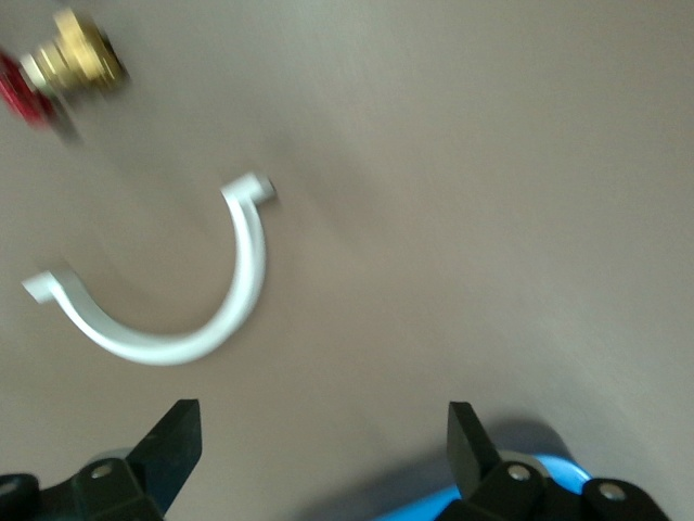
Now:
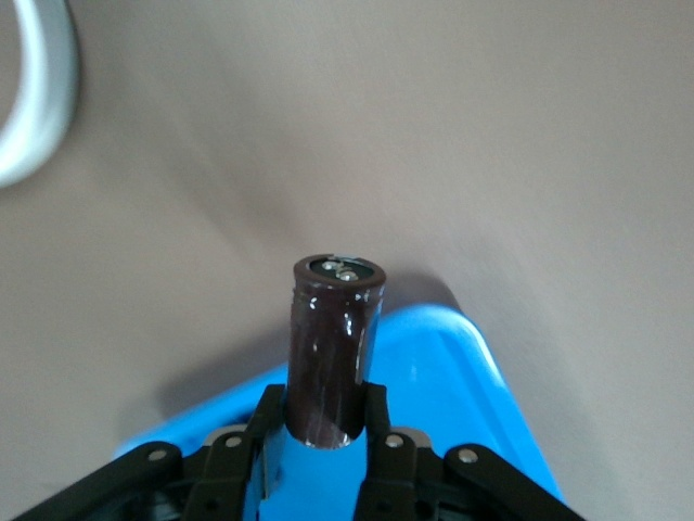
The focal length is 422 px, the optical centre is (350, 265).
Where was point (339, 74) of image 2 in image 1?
[460, 265]
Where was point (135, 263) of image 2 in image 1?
[288, 407]
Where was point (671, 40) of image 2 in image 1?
out of view
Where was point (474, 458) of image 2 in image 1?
on the gripper
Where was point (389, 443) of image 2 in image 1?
on the gripper
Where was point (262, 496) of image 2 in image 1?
on the gripper
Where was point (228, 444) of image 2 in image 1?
on the gripper
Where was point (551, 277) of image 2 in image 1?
[656, 426]
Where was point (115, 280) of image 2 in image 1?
[271, 421]
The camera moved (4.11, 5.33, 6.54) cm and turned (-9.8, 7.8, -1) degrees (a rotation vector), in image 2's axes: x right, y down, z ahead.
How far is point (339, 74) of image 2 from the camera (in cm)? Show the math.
In image 1: (460, 265)
Lens distortion: small
With the camera's turn undone = (460, 265) rotated by (9.8, -7.8, 1) degrees = (402, 194)
Parallax in y = 194 - 74 = 120 px
Pixels from centre = 194 - 265 = -71 px
Depth = (focal length · move down - pixels from centre · move ahead) / parallax = (422 · 5.33 - (-71) · 6.54) / 120 = (2249.26 - (-464.34)) / 120 = 2713.6 / 120 = 22.6 cm
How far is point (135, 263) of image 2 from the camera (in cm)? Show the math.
In image 1: (288, 407)
Lens distortion: small
With the camera's turn undone = (288, 407) rotated by (9.8, -7.8, 1) degrees = (230, 332)
Parallax in x = 230 - 135 = 95 px
Pixels from centre = 230 - 350 = -120 px
Depth = (focal length · move right - pixels from centre · move ahead) / parallax = (422 · 4.11 - (-120) · 6.54) / 95 = (1734.42 - (-784.8)) / 95 = 2519.22 / 95 = 26.5 cm
